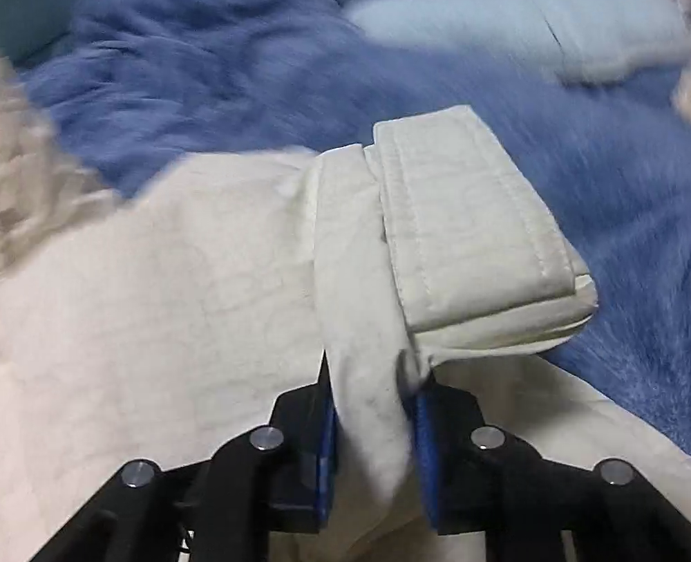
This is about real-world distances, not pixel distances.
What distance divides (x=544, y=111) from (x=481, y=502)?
28.7 centimetres

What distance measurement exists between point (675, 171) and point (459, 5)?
361mm

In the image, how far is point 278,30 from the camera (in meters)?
0.45

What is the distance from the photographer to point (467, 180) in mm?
124

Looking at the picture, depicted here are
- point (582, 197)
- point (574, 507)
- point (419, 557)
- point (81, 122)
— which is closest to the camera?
point (574, 507)

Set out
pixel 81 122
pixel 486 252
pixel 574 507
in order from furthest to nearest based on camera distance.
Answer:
pixel 81 122 > pixel 486 252 > pixel 574 507

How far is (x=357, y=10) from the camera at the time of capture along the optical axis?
1.661 feet

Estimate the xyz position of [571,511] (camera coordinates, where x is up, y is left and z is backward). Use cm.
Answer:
(-4.2, -3.9, -6.0)

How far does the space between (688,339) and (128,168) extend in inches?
17.67

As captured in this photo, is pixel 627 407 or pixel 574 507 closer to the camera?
pixel 574 507

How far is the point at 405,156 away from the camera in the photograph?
13.9 cm

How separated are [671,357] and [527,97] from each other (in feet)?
0.74

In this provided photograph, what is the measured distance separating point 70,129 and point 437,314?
57.2 centimetres

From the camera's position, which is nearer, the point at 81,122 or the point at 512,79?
the point at 512,79

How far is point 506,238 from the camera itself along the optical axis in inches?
4.15

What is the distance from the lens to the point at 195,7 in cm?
50.1

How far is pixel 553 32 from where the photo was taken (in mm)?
375

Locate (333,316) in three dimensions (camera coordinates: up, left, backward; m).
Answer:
(-0.009, 0.003, -0.112)

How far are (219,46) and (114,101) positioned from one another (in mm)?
168

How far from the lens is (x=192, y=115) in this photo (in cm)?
43.1

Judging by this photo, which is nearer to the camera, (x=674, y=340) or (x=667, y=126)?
(x=674, y=340)

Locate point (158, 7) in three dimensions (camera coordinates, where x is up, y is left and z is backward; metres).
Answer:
(0.417, 0.304, -0.519)

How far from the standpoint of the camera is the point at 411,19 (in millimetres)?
437
